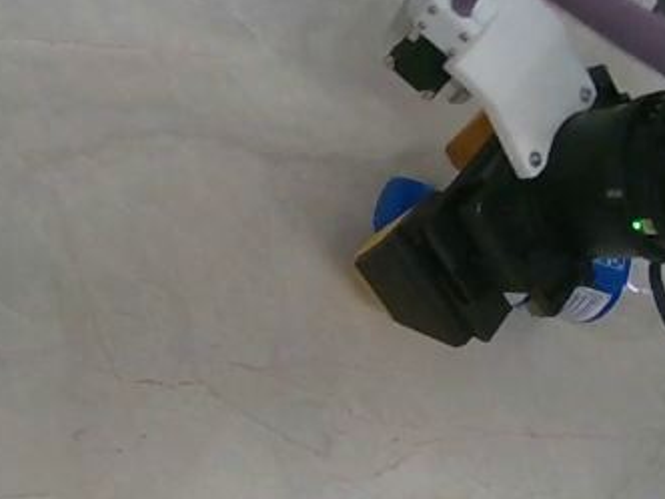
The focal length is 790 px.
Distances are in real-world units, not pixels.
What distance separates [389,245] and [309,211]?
6.9 centimetres

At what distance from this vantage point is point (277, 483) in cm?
31.8

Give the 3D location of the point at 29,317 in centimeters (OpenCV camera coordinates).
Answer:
(-11.9, 2.7, 29.9)

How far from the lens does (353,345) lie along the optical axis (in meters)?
0.359

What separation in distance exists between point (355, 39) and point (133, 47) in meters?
0.125

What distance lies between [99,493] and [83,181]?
0.131 m

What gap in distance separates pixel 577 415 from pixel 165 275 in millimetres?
217

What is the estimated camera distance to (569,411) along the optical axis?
398 millimetres

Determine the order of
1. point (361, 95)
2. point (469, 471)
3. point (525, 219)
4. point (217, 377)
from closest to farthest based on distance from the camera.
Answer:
point (525, 219) → point (217, 377) → point (469, 471) → point (361, 95)

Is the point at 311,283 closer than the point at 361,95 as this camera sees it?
Yes

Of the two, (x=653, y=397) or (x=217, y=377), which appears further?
(x=653, y=397)

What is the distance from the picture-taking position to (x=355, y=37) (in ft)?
1.417

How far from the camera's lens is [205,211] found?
35.2 centimetres

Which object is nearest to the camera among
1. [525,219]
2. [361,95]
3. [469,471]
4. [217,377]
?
[525,219]

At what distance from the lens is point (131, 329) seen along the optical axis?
316 mm

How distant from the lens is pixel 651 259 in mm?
290

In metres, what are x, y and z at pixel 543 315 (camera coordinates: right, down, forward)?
(0.082, 0.026, 0.314)

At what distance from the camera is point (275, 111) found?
0.390 m

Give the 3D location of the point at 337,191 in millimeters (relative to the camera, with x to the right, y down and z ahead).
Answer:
(2, -28, 387)

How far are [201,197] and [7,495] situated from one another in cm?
15.1

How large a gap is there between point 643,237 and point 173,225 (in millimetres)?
187

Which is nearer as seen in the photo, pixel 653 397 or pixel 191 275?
pixel 191 275

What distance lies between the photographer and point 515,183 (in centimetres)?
29.9
